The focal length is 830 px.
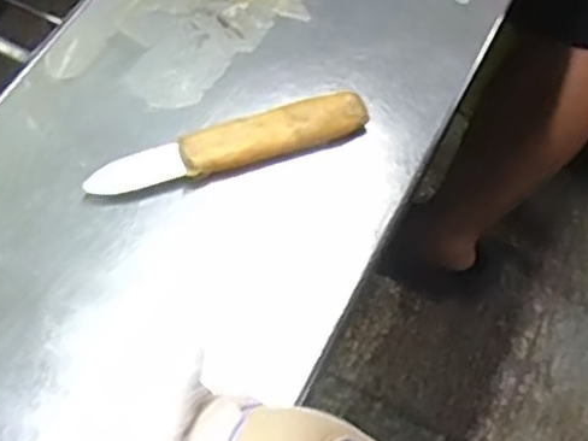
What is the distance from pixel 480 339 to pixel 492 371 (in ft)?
0.164

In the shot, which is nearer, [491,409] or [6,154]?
[6,154]

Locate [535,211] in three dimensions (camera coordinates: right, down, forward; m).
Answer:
(0.389, -0.015, 1.346)

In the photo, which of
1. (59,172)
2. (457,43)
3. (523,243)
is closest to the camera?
(59,172)

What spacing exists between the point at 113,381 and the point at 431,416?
0.828 metres

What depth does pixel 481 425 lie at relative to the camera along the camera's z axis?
1.149 metres

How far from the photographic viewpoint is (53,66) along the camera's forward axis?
1.634ft

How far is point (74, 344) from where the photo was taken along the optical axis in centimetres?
41.0

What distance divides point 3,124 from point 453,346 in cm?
86.1

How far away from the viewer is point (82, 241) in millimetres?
439

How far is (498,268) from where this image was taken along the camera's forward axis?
1265 mm

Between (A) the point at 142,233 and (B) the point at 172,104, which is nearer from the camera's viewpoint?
(A) the point at 142,233

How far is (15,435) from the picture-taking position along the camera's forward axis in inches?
15.26

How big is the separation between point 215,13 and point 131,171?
132 mm

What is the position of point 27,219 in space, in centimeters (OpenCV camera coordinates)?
(-14.3, 0.0, 44.4)

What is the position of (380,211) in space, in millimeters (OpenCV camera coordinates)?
(48, -5, 465)

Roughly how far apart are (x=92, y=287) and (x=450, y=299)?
87.9 cm

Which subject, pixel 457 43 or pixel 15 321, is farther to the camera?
pixel 457 43

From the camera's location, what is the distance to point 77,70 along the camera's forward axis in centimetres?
49.7

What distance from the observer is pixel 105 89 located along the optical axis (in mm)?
492

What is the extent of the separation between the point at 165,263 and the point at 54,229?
0.064m

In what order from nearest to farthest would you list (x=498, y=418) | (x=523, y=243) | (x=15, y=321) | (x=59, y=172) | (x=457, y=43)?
(x=15, y=321)
(x=59, y=172)
(x=457, y=43)
(x=498, y=418)
(x=523, y=243)

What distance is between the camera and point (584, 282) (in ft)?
4.217
